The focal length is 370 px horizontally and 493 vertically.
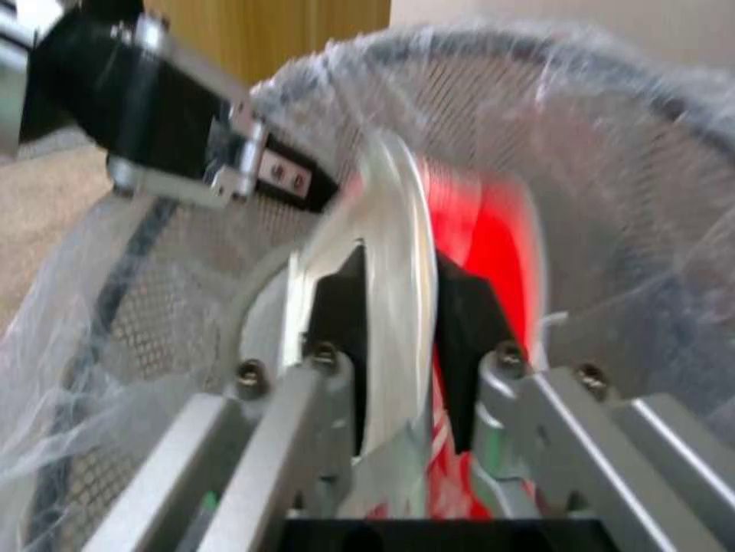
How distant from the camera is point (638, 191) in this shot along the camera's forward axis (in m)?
0.164

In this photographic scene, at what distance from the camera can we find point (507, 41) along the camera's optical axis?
0.519 feet

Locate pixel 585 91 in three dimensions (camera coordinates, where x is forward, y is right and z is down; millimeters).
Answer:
(158, 93, -60)

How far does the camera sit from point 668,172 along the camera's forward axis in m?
0.152

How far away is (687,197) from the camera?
151 mm

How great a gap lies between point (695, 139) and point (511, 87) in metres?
0.070

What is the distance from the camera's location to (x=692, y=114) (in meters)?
0.136

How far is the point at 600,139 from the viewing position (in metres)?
0.164

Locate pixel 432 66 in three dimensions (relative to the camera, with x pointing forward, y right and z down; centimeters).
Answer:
(16.3, 2.8, -6.9)

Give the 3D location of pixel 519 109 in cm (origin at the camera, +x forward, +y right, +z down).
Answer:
(17.0, 7.0, -5.8)

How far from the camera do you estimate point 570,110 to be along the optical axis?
0.164 m

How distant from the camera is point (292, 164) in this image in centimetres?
15.1

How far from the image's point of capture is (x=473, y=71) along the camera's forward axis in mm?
163

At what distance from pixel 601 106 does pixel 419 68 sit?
0.259 feet
